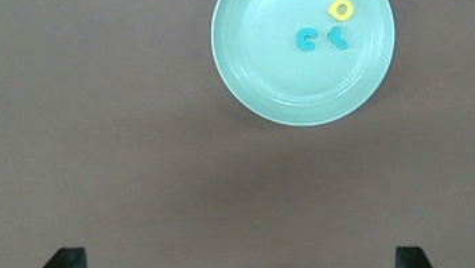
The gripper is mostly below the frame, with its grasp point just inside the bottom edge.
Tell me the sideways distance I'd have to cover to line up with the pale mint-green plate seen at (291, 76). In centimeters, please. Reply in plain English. About 2.7 centimetres to the right, I think.
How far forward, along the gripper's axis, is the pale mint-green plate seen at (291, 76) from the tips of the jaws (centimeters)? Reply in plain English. That'd be 42.4 centimetres.
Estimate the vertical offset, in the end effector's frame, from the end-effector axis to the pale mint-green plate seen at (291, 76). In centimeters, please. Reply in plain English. Move 0.8 centimetres up.
